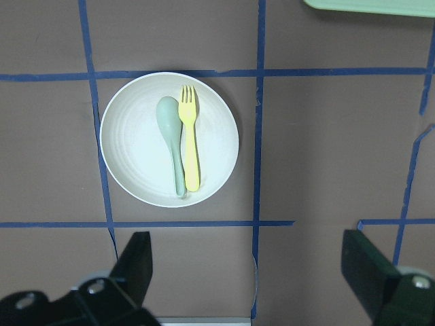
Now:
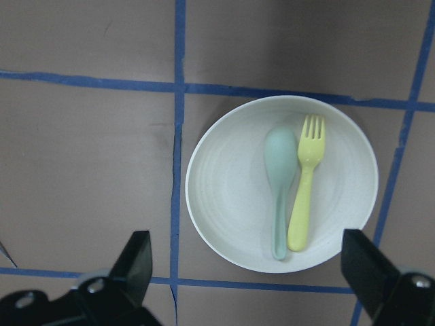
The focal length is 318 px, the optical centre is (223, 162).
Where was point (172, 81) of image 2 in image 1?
[86, 71]
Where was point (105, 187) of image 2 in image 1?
[50, 153]
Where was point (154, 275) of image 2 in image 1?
[95, 220]
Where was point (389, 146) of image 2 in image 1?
[250, 105]
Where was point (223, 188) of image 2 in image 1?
[134, 147]
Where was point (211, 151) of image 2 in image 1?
[120, 119]
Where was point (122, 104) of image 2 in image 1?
[53, 91]
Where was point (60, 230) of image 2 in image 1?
[22, 189]
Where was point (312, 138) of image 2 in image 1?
[186, 102]
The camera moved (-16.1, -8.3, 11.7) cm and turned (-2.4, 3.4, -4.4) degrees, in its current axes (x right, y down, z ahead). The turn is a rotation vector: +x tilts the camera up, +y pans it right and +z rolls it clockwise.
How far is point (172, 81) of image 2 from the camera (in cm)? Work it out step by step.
In image 1: (86, 71)
Lens distortion: small
With the camera's turn undone = (86, 71) rotated by (2.4, -3.4, 4.4) degrees = (69, 42)
Shift in x = 69 − 172 = -103 px
Pixels from centre = 69 − 223 = -154 px
Depth = (focal length × move right − pixels from centre × move ahead) ÷ shift = (318 × (-16.1) − (-154) × 11.7) ÷ (-103) = (-5119.8 − (-1801.8)) ÷ (-103) = -3318 ÷ (-103) = 32.2 cm
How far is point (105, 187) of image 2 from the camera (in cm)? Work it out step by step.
In image 1: (50, 153)
Lens distortion: small
With the camera's turn undone = (50, 153) rotated by (2.4, -3.4, 4.4) degrees = (26, 125)
Shift in x = 26 − 105 = -79 px
Pixels from centre = 26 − 223 = -197 px
Depth = (focal length × move right − pixels from centre × move ahead) ÷ shift = (318 × (-16.1) − (-197) × 11.7) ÷ (-79) = (-5119.8 − (-2304.9)) ÷ (-79) = -2814.9 ÷ (-79) = 35.6 cm
